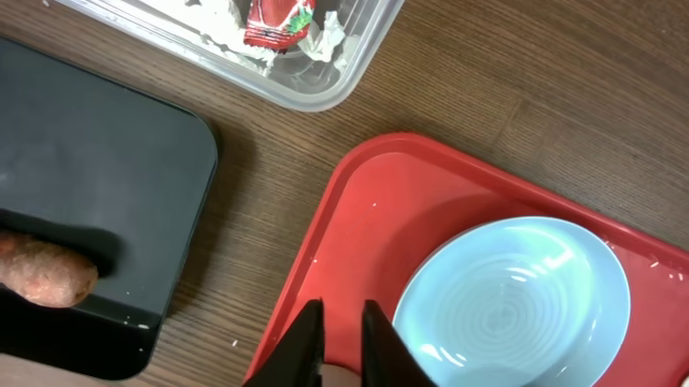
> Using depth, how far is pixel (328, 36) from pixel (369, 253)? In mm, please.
148 millimetres
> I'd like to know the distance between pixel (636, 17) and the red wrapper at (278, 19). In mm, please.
234 millimetres
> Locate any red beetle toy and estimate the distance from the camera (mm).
no red beetle toy visible
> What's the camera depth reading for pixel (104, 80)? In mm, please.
211 millimetres
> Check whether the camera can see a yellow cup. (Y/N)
N
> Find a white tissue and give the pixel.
(327, 40)
